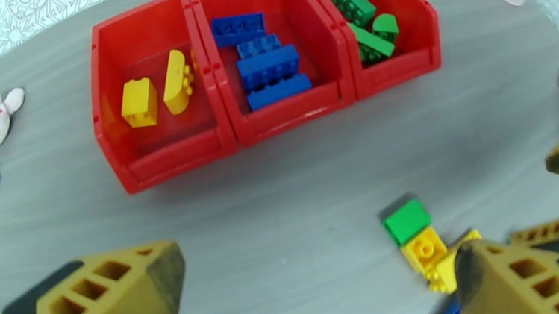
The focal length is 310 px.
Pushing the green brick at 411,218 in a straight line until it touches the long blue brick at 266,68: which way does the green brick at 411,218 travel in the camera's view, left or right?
left
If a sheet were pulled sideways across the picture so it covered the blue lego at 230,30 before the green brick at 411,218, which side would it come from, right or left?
left
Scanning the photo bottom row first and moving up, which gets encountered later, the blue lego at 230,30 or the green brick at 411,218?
the blue lego
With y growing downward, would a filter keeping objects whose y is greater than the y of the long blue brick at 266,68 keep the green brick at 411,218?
yes
